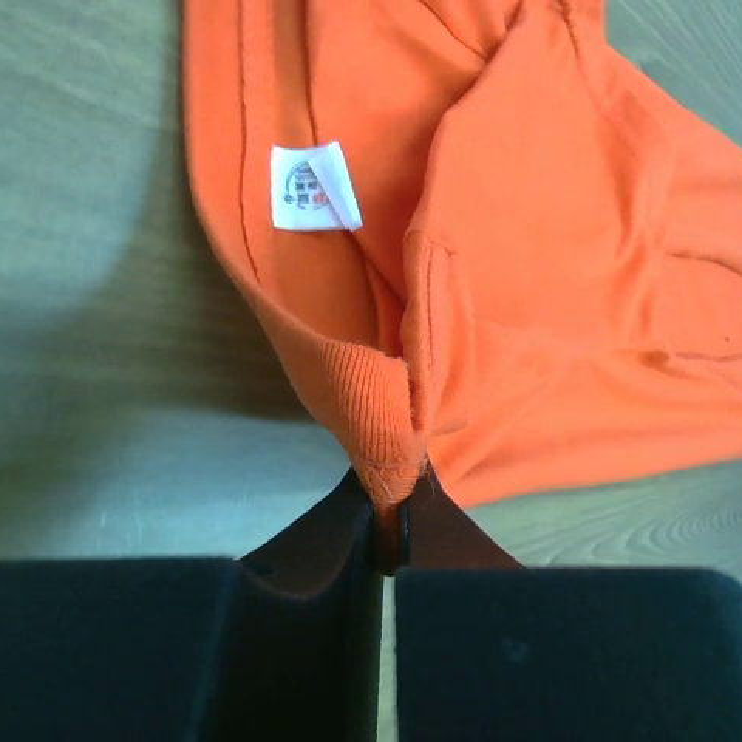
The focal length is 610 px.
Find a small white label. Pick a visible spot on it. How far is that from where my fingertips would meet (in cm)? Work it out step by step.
Where the fingertips would meet: at (396, 445), depth ≈ 14.9 cm
Small white label: at (314, 197), depth ≈ 18.5 cm
Forward = object depth − fingertip depth = 18.5 − 14.9 = 3.6 cm
Right of the fingertips ≈ -2.7 cm
Down from the fingertips ≈ -7.2 cm
Total distance = √(forward² + right² + down²) = √(3.6² + (-2.7)² + (-7.2)²) = 8.5 cm
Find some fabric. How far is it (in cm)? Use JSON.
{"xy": [555, 302], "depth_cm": 27.8}
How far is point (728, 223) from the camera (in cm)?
44.1
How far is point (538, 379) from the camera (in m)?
0.270
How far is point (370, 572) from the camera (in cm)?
8.7
